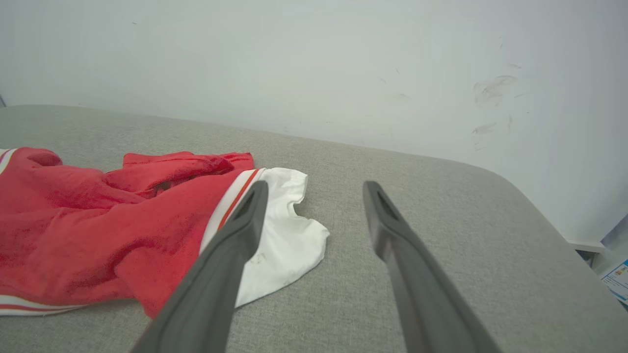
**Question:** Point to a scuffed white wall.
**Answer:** (343, 64)

